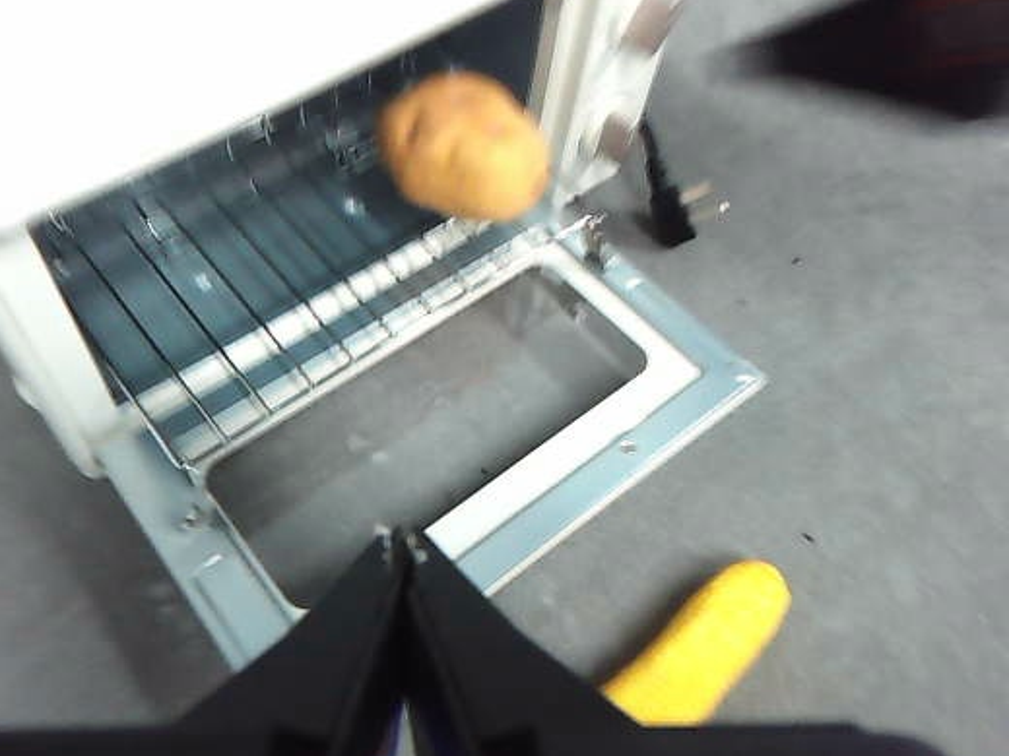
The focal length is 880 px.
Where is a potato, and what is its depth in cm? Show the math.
Location: (462, 150)
Edges: (421, 83), (507, 219)
Apparent size = sqrt((507 - 421)**2 + (219 - 83)**2) = 161 px
Physical size ~ 7.5 cm
Depth = focal length * physical size / apparent size = 880 * 7.5 / 161 = 41.0 cm
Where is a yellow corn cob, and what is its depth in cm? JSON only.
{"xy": [680, 679], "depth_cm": 37.7}
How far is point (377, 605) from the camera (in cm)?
10.3
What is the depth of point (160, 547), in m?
0.400
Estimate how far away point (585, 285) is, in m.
0.493
